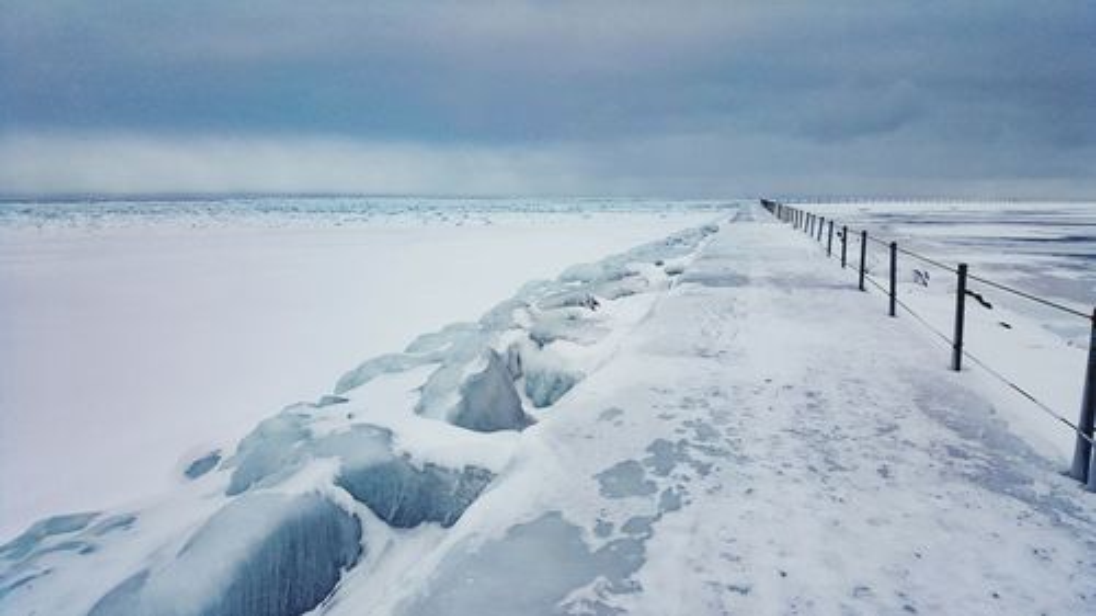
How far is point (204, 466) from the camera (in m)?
6.887
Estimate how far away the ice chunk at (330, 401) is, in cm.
775.8
